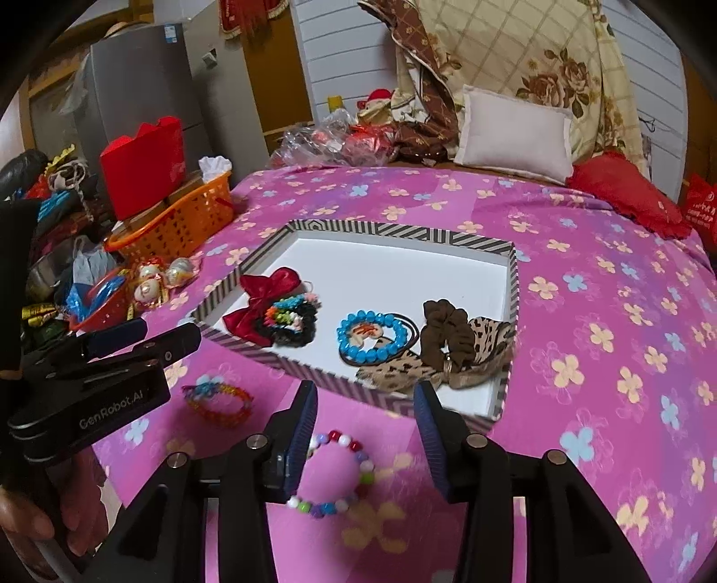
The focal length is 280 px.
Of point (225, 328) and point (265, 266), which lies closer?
point (225, 328)

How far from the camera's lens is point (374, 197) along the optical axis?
0.528 m

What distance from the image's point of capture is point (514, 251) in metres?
0.274

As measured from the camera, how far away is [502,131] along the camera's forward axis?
669 mm

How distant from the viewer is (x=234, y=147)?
129.9 centimetres

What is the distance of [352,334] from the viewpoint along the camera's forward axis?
10.39 inches

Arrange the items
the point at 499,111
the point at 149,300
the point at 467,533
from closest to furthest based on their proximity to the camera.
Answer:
the point at 467,533, the point at 149,300, the point at 499,111

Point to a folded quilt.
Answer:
(538, 54)

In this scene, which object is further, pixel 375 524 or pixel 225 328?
pixel 225 328

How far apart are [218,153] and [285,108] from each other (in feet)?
1.950

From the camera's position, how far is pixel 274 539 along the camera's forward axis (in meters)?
0.146

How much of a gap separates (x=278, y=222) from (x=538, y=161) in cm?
79.0

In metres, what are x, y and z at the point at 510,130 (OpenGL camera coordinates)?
(0.492, 0.621, -0.657)

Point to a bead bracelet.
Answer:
(334,471)

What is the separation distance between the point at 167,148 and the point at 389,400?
61.0cm

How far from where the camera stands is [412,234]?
1.129 feet

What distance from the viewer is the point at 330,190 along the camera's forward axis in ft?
1.966

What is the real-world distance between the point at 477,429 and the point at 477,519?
14.1cm

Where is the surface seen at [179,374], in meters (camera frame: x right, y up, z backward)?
(-0.214, -0.066, -0.270)
